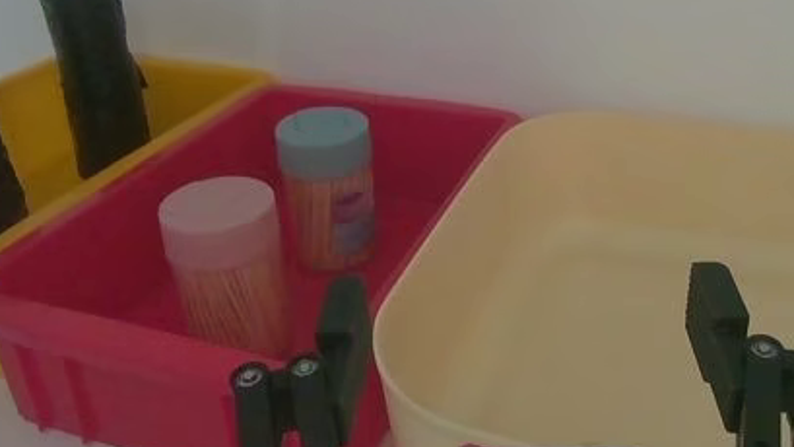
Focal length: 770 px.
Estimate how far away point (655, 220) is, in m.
0.44
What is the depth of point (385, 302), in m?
0.28
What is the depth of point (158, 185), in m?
0.40
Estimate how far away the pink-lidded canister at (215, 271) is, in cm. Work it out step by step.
True size: about 4.5 cm
Endpoints: (174, 277), (282, 262)
Size in the image = sqrt((282 - 174)^2 + (277 - 262)^2) = 109 px
Depth = focal length * true size / size in the image = 770 * 4.5 / 109 = 31.8 cm
